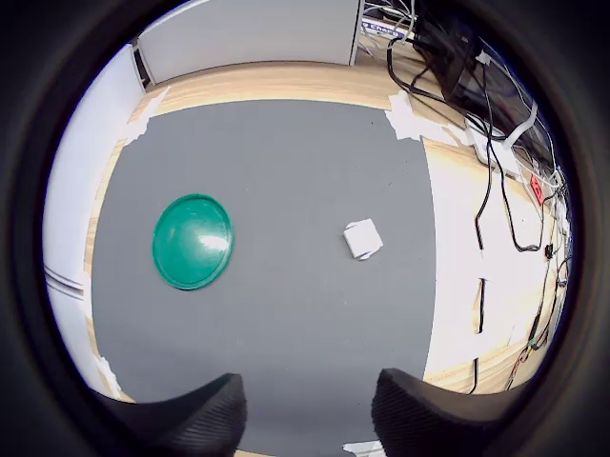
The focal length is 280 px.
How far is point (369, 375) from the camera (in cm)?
19.0
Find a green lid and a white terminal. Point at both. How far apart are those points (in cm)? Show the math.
Green lid: at (191, 241), depth ≈ 21.9 cm
White terminal: at (362, 238), depth ≈ 21.2 cm
Difference across the image ≈ 14.6 cm
Depth difference = 21.9 − 21.2 = 0.7 cm
Total distance = √(difference across the image² + depth difference²) = √(14.6² + 0.7²) = 14.6 cm
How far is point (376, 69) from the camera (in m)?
0.29
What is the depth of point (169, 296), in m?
0.21
